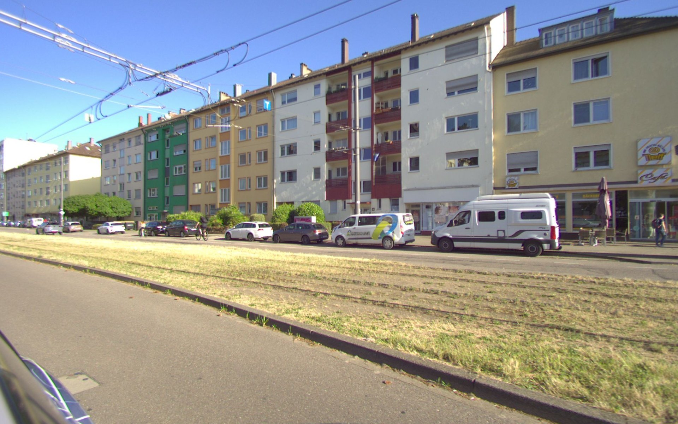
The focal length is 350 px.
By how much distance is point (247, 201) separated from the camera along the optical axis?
135ft

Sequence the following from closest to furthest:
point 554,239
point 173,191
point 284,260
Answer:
point 284,260
point 554,239
point 173,191

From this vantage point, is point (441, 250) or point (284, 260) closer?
point (284, 260)

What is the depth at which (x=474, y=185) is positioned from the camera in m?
26.1

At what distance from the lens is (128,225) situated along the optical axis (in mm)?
52001

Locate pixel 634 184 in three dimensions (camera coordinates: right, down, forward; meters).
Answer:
(18.18, -1.52, 21.30)

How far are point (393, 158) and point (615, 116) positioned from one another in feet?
51.4

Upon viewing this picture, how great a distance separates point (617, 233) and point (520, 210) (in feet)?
30.1

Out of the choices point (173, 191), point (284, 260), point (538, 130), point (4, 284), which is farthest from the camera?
point (173, 191)

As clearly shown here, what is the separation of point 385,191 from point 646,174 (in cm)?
1703

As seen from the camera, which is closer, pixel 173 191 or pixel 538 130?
pixel 538 130

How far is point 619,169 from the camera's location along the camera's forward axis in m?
21.7

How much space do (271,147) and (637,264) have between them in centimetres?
3348

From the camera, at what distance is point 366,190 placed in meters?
31.9

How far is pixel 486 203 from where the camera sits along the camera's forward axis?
55.7ft

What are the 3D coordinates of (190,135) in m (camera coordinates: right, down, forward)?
(-19.57, -9.97, 48.10)

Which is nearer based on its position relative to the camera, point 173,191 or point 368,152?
point 368,152

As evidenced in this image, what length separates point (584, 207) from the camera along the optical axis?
74.7 feet

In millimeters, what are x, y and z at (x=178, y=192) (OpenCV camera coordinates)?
(-21869, -2522, 49744)

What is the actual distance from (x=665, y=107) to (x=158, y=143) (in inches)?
2213

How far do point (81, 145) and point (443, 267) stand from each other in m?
91.4

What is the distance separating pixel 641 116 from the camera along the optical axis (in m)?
21.2

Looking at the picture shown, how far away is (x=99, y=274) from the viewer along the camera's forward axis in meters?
8.38
